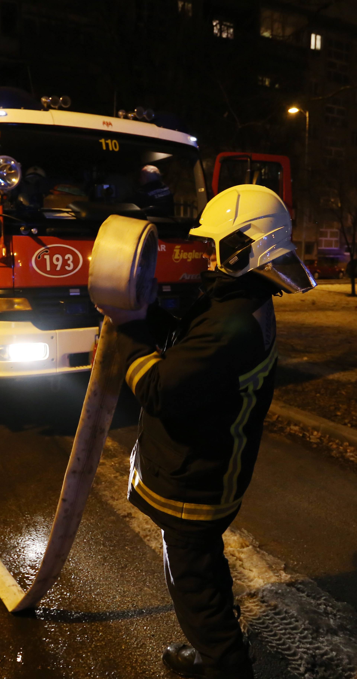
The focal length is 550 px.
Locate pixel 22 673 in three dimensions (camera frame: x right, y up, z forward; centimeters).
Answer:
(-64, -136, 222)

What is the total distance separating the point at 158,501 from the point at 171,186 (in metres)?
6.14

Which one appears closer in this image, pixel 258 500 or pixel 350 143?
pixel 258 500

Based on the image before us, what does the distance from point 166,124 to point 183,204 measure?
886 millimetres

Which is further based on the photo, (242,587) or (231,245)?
(242,587)

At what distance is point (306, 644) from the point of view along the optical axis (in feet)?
7.82

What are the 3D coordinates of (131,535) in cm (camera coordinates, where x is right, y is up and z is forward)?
(-29, -118, 330)

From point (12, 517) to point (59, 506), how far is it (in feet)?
4.78

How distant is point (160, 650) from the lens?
7.69 ft

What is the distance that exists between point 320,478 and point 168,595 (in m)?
1.90

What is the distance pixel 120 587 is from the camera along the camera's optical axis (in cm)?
279

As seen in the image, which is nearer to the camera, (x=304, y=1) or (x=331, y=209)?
(x=304, y=1)

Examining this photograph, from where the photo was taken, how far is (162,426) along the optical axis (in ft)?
5.93

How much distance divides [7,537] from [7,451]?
1404mm

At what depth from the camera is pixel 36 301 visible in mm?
4789

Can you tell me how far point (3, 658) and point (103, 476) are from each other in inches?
73.9

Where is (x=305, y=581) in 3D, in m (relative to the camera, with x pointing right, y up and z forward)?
(0.67, -1.27, 2.87)

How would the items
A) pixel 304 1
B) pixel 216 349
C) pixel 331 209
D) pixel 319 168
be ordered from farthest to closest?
pixel 319 168
pixel 331 209
pixel 304 1
pixel 216 349

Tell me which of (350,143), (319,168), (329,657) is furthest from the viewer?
(350,143)

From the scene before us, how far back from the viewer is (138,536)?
328cm

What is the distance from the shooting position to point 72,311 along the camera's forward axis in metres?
4.99

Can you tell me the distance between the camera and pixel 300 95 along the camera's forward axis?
29.2 meters

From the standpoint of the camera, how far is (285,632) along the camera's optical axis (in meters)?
2.45
